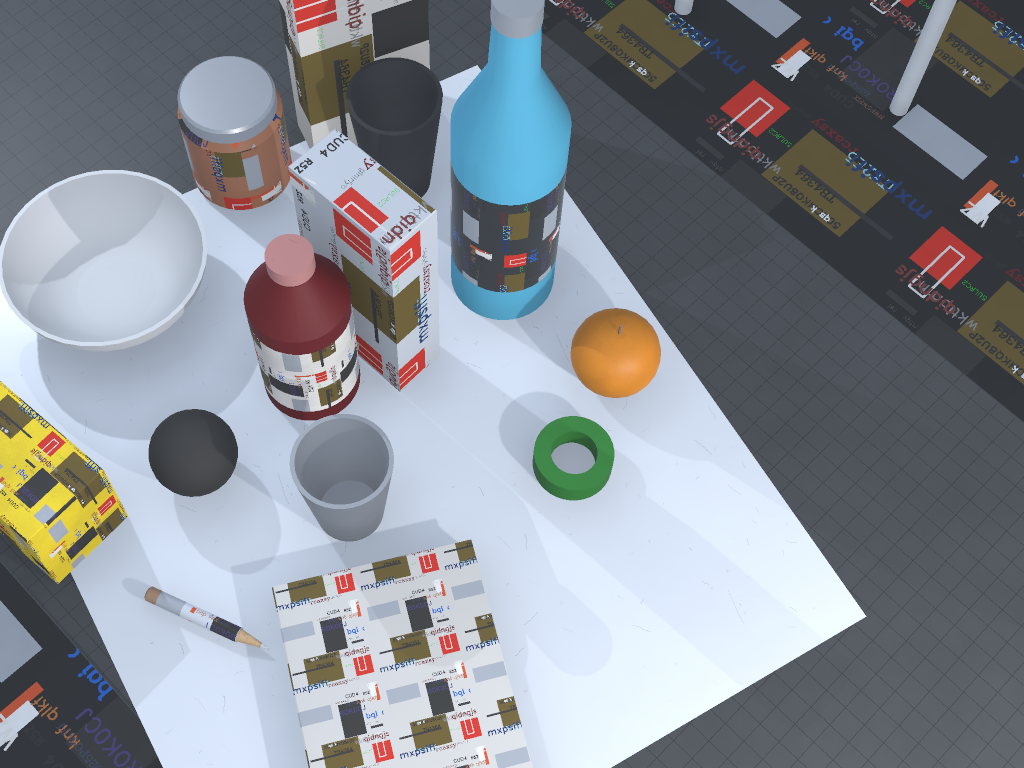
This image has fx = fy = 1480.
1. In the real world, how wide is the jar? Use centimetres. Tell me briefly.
roughly 7.2 cm
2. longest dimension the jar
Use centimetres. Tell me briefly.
11.2 cm.
